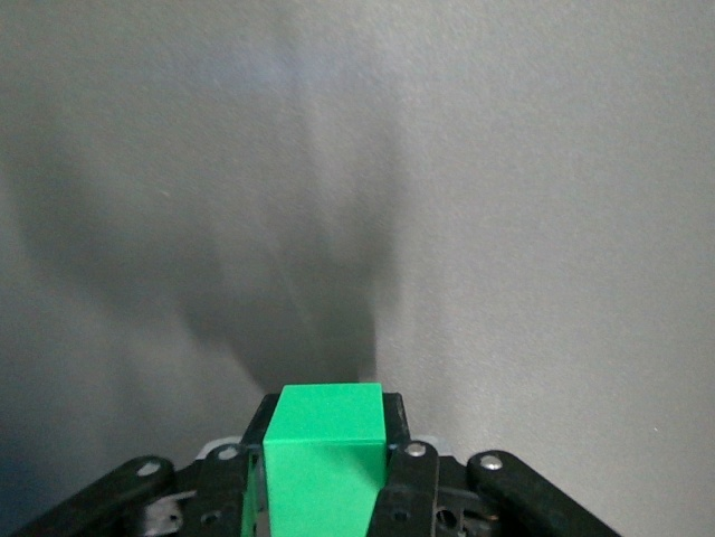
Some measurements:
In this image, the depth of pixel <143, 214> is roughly 16 centimetres.
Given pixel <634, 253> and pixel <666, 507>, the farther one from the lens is pixel <666, 507>.
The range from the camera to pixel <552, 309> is 18 centimetres.
